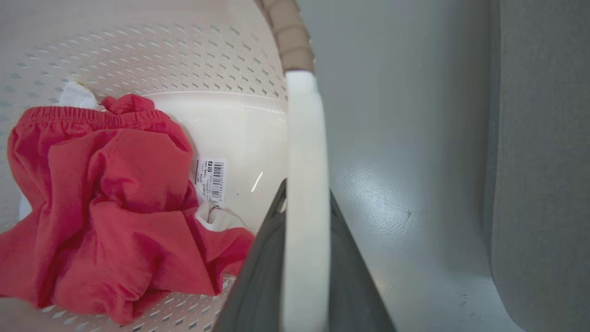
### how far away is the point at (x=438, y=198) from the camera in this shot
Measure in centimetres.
Around 32.9 centimetres.

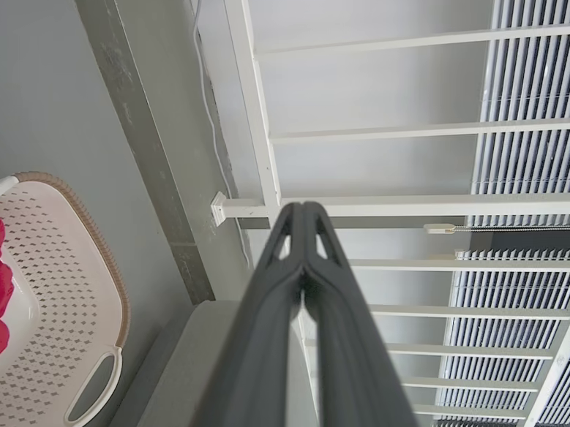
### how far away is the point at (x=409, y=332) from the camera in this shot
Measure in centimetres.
Around 128.2 centimetres.

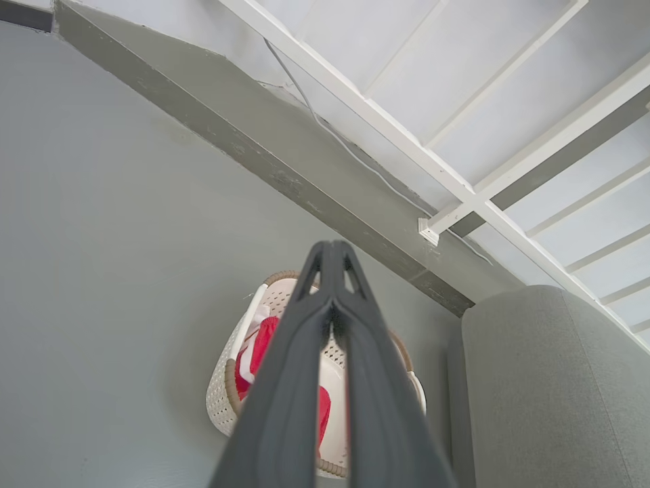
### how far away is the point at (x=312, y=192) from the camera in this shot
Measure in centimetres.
Around 78.9 centimetres.

